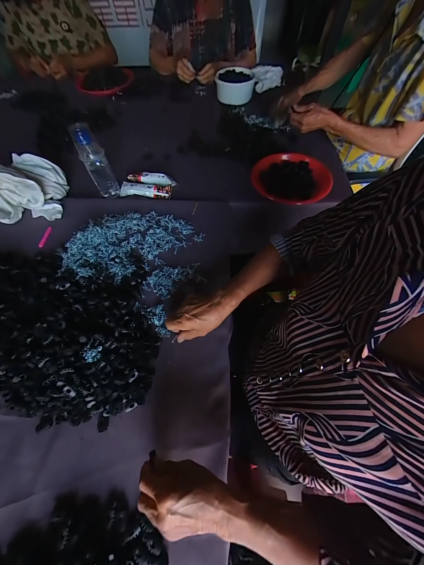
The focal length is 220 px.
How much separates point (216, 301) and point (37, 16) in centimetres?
177.5

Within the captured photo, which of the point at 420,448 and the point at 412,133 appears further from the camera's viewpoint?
the point at 412,133

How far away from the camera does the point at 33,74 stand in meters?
1.168

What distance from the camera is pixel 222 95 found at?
85.9 centimetres

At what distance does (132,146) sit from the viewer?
784 mm

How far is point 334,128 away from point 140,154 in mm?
652

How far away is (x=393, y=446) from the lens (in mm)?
176

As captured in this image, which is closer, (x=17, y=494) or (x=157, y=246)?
(x=17, y=494)

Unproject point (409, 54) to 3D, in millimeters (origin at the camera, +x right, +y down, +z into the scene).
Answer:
(481, -554, 528)

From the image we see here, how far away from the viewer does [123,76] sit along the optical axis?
1.110 meters

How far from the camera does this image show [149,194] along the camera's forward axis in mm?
647

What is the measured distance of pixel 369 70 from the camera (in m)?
0.660

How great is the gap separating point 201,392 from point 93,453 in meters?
0.191

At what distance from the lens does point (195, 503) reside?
0.252 metres

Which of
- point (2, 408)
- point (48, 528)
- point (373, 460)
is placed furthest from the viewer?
point (2, 408)

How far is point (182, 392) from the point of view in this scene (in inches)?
15.40

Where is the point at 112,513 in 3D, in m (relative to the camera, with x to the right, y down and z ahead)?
(-0.141, 0.326, 0.307)

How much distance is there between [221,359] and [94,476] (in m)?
0.260

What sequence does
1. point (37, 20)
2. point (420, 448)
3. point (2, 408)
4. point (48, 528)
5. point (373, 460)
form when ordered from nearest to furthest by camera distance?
point (420, 448) < point (373, 460) < point (48, 528) < point (2, 408) < point (37, 20)

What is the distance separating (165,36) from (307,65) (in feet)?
5.595

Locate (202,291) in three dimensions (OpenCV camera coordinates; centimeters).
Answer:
(-2.1, 1.9, 47.8)

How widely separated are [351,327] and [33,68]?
1855 millimetres

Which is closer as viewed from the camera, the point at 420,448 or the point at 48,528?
the point at 420,448
